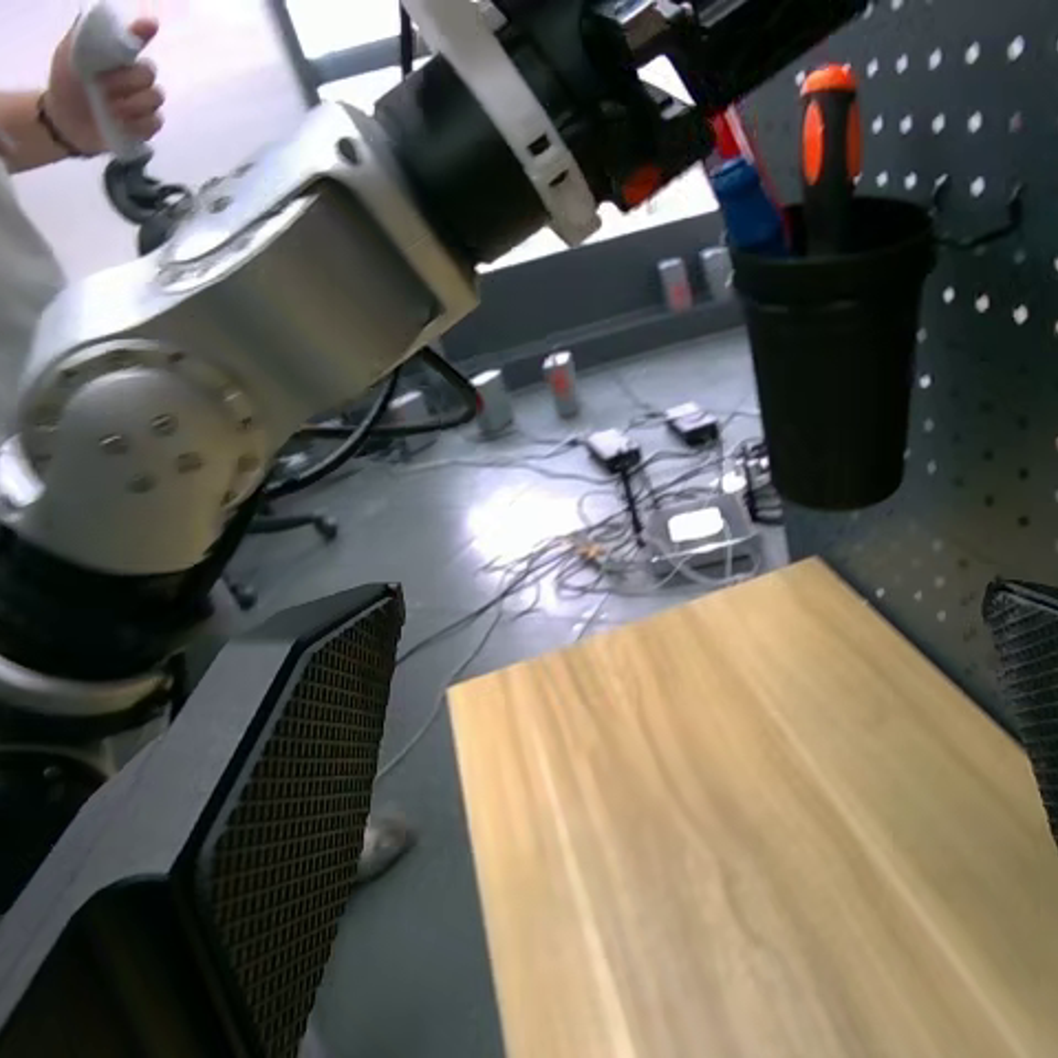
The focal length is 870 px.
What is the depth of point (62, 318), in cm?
20.7
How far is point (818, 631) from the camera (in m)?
0.555
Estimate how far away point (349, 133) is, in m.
0.196
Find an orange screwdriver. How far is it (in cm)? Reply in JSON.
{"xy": [829, 89], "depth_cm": 34.4}
